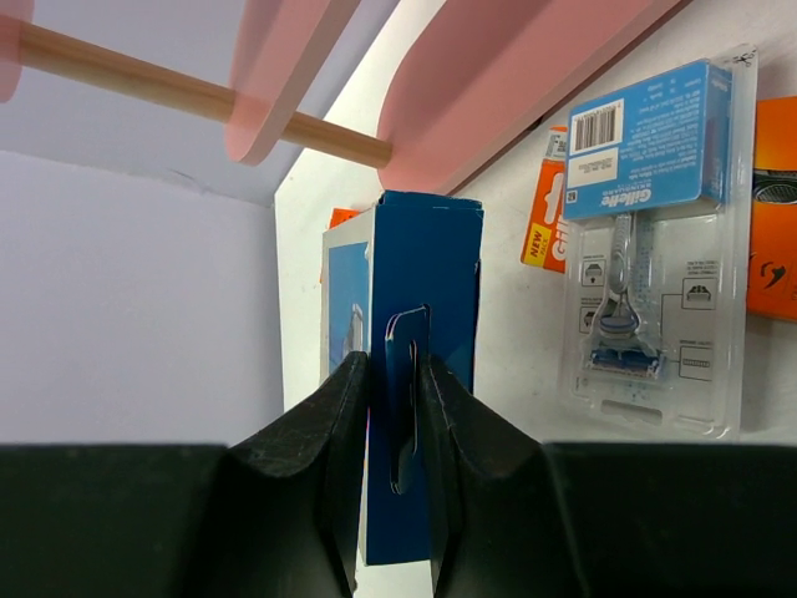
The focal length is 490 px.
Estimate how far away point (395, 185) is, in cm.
50.3
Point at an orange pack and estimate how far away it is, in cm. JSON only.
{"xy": [546, 236], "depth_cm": 33.7}
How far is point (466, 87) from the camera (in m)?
0.418
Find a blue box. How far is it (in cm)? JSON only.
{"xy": [649, 142], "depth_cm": 25.0}
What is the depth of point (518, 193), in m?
0.391
